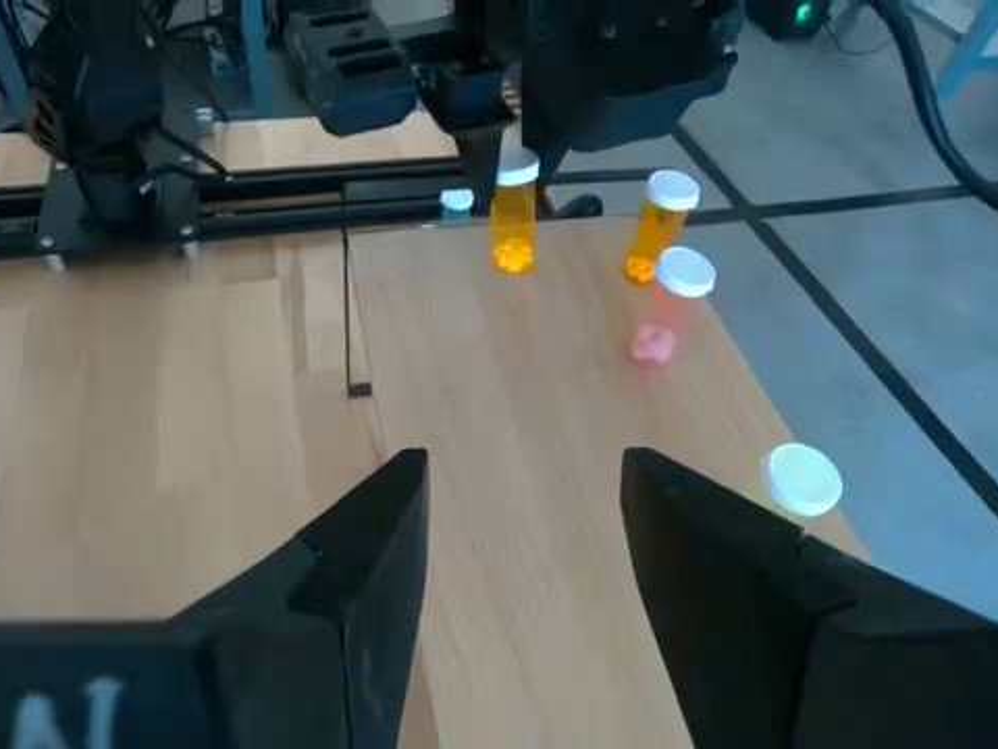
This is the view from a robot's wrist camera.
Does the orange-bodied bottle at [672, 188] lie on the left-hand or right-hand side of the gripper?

right

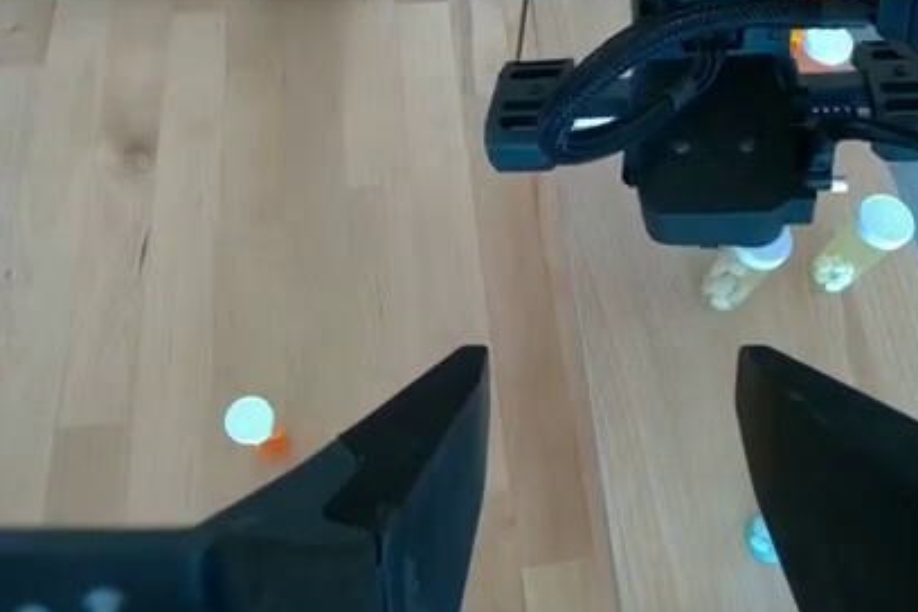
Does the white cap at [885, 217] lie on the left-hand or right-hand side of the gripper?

right

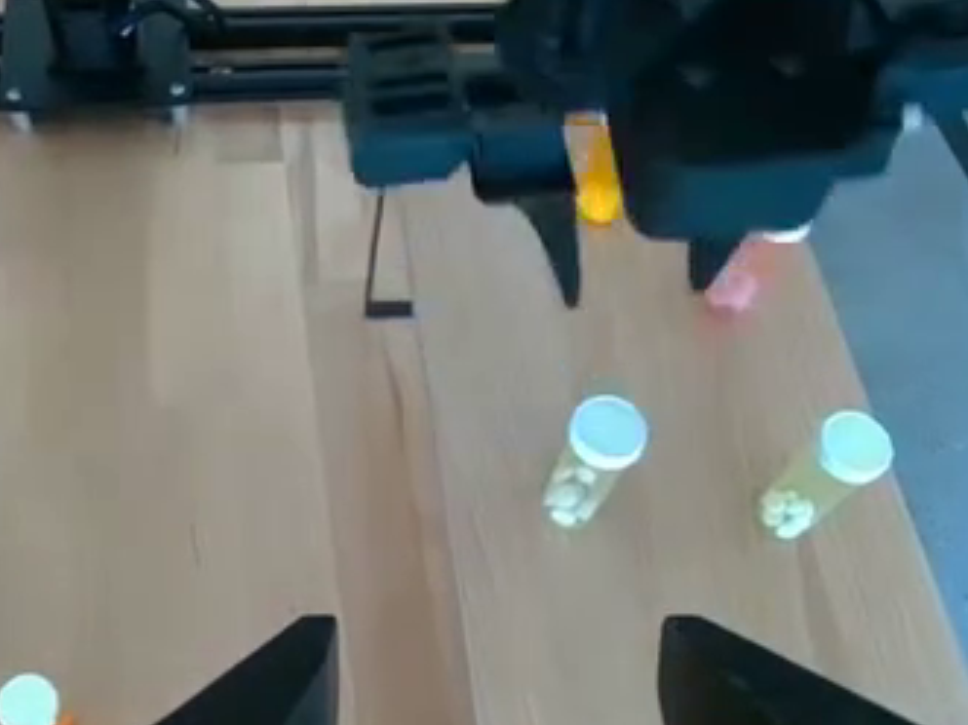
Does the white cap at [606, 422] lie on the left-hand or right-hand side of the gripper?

right

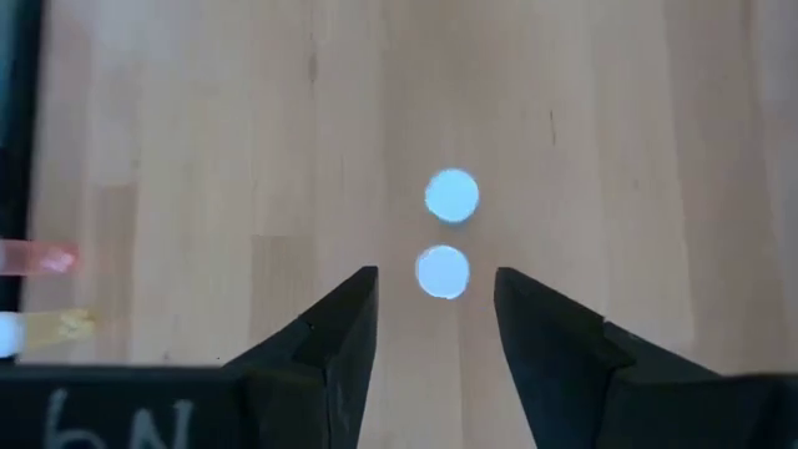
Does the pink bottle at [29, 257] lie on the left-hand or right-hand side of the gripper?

left

